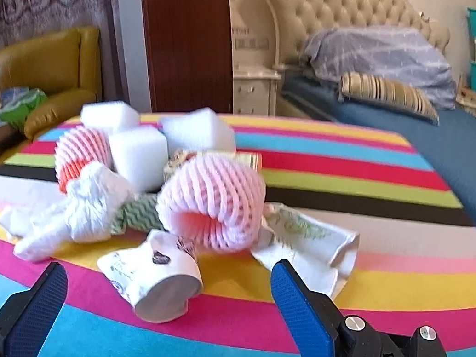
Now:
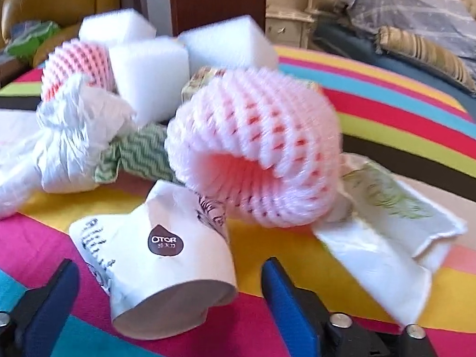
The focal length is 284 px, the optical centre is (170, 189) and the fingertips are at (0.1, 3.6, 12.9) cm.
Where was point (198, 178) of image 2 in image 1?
[177, 227]
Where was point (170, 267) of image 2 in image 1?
[164, 270]
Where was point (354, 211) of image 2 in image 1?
[275, 238]
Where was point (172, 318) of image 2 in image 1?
[166, 308]
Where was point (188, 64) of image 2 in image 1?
[167, 148]
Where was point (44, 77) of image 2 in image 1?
[57, 155]
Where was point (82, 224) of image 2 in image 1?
[109, 256]
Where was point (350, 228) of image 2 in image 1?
[273, 249]
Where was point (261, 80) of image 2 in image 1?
[209, 169]
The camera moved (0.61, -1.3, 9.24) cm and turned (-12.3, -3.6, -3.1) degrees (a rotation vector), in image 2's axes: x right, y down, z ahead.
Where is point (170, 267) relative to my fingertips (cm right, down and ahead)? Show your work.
Match in image 1: (164, 270)
Lens distortion: small
With the camera's turn undone = (164, 270) rotated by (12.3, 3.6, 3.1) degrees = (179, 207)
Disparity in y = 207 − 267 = -60 px
Pixels from centre = 207 − 189 = 18 px
Depth = (focal length × move down − pixels from centre × move ahead) ÷ disparity = (284 × (-1.3) − 18 × 9.24) ÷ (-60) = (-369.2 − 166.32) ÷ (-60) = -535.52 ÷ (-60) = 8.9 cm
Right of the camera = (x − centre x) × depth ÷ focal length = (170 − 170) × 8.9 ÷ 284 = 0.0 cm
Down from the camera = (y − centre y) × depth ÷ focal length = (267 − 189) × 8.9 ÷ 284 = 2.4 cm
Offset = (right, down, depth) − fingertips = (0.0, 2.4, 8.9) − (0.1, 3.6, 12.9) = (-0.1, -1.2, -4.0) cm
Is that point where the fingertips would close? no
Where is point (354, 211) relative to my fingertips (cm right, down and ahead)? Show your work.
Match in image 1: (275, 238)
Lens distortion: too large to triangulate
Depth by eye ≈ 11.4 cm
Right of the camera ≈ 8.7 cm
Down from the camera ≈ 1.0 cm
Offset = (right, down, depth) − fingertips = (8.7, 1.0, 11.4) − (0.1, 3.6, 12.9) = (8.6, -2.6, -1.5) cm
Is that point where the fingertips would close? no
